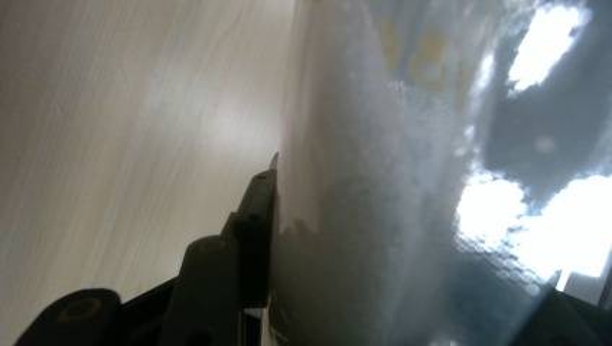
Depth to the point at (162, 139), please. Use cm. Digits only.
21.3

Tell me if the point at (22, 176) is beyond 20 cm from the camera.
nope

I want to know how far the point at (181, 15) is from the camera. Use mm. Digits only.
194

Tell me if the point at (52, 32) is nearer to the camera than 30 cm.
yep

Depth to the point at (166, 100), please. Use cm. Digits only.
20.5

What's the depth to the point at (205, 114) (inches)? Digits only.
10.2

